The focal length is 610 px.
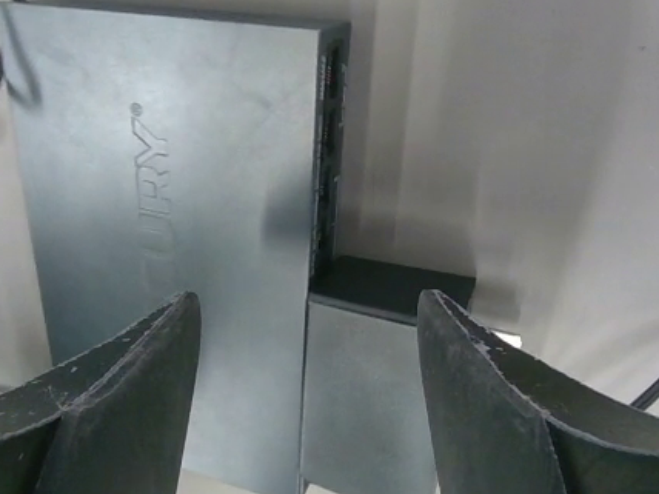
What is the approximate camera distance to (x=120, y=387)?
88mm

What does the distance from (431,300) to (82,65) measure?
11.8 cm

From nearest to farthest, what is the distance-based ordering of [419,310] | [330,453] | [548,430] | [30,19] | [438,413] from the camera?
[548,430] → [438,413] → [419,310] → [30,19] → [330,453]

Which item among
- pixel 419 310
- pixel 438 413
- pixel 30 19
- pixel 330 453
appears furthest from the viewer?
pixel 330 453

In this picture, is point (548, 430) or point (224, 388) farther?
point (224, 388)

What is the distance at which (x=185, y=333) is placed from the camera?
130 mm

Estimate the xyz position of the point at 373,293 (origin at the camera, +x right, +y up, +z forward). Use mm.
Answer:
(12, -13, 174)

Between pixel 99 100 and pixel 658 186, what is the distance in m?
0.155

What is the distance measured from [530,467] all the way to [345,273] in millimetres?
114

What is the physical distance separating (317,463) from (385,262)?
0.224ft

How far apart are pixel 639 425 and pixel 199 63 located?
130 millimetres

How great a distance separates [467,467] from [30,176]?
6.26 inches

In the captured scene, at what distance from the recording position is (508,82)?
0.158 m

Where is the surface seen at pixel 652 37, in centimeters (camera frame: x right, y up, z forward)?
(7.8, 5.1, 14.4)

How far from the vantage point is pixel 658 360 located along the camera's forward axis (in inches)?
6.93

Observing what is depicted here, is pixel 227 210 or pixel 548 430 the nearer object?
pixel 548 430

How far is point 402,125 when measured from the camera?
0.171 m

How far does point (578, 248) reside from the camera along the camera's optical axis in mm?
170

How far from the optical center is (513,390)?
87 millimetres

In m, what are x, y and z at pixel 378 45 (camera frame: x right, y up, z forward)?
(0.013, 0.056, 0.164)

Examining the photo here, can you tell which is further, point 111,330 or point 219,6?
point 111,330

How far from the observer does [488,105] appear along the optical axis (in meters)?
0.162

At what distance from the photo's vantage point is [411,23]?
0.523 feet
